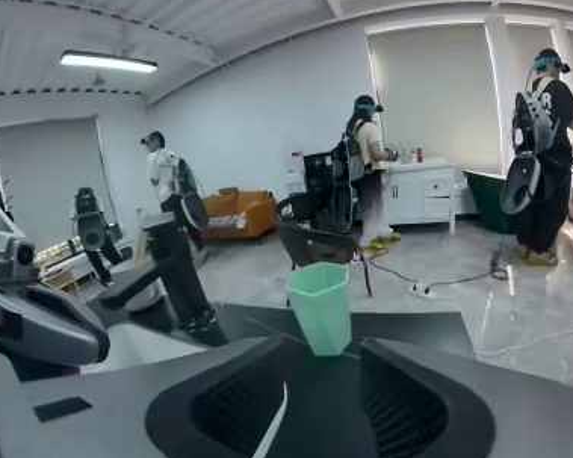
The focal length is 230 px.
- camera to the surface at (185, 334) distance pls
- About 34 cm.
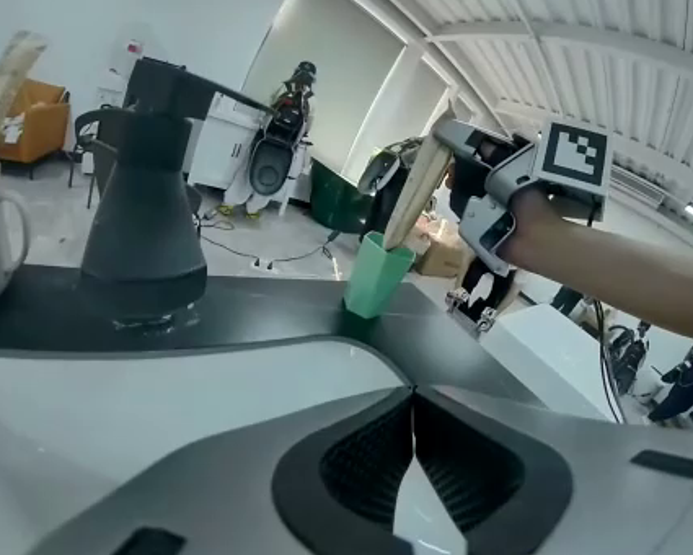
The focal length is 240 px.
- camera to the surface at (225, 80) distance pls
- About 199 cm.
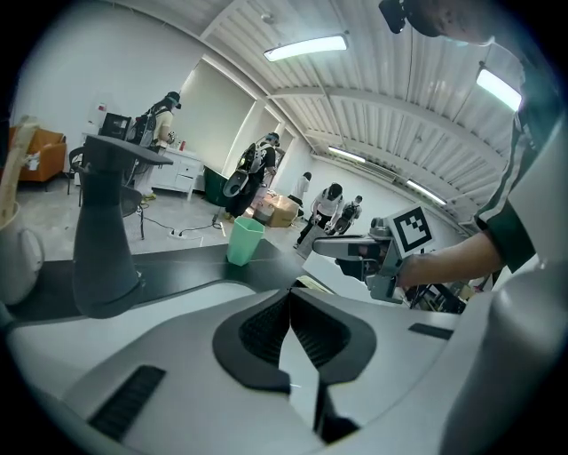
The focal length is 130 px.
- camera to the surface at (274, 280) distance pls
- About 29 cm.
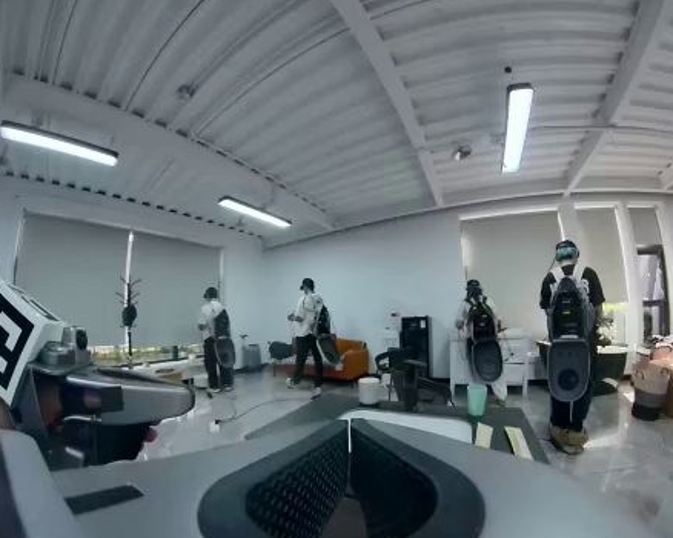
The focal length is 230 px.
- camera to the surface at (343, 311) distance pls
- About 397 cm.
